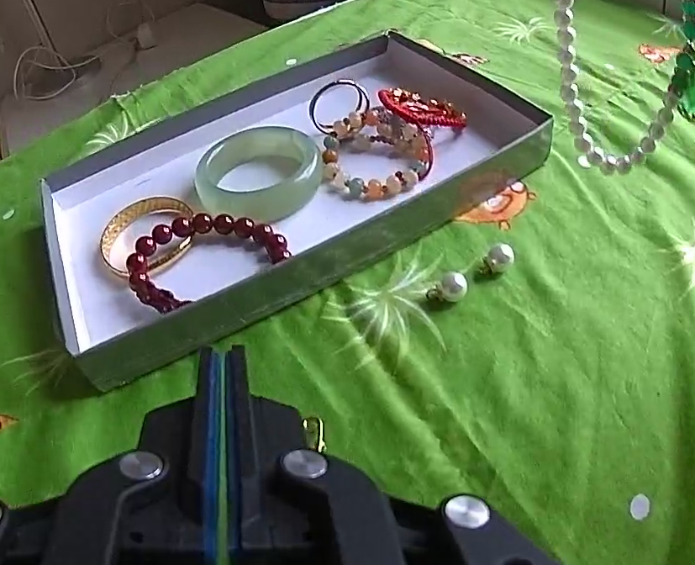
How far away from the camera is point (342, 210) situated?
11.48 inches

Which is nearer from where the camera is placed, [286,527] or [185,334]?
[286,527]

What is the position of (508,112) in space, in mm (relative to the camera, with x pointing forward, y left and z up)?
(313, -108, 105)

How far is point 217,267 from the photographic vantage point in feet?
0.888

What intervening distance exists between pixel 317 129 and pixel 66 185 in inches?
7.03

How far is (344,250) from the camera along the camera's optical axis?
246 mm

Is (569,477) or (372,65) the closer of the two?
(569,477)

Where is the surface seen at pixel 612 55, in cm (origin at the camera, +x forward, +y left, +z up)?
(38.7, -24.8, 18.7)

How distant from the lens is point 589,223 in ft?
0.887

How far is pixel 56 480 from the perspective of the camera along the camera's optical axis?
193 millimetres

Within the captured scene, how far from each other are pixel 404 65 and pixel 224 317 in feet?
0.851

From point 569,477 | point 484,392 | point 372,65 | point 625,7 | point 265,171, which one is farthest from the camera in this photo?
point 625,7

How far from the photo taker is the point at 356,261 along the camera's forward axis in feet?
0.843

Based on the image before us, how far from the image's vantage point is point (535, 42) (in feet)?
1.359

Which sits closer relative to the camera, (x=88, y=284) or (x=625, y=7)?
(x=88, y=284)

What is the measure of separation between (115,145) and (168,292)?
0.141 meters

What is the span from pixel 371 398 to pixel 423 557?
0.487 ft

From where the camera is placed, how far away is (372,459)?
0.200 metres

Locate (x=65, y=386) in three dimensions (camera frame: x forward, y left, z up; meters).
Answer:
(0.227, 0.137, -0.055)

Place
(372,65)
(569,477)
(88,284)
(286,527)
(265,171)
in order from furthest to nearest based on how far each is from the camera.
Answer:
(372,65) > (265,171) > (88,284) > (569,477) > (286,527)

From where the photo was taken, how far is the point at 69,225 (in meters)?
0.304

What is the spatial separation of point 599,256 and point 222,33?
0.842m

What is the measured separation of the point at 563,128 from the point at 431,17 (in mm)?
214
